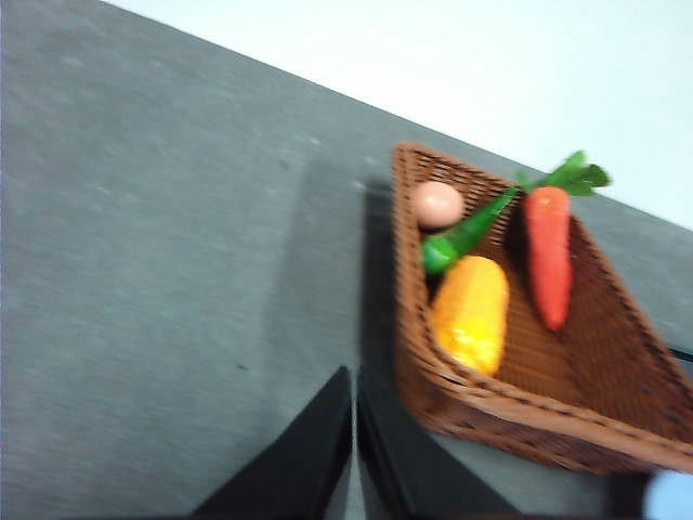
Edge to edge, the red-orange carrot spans 3.5 cm.
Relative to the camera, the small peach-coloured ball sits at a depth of 43.1 cm.
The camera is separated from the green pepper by 41.2 cm.
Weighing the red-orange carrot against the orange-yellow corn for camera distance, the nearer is the orange-yellow corn.
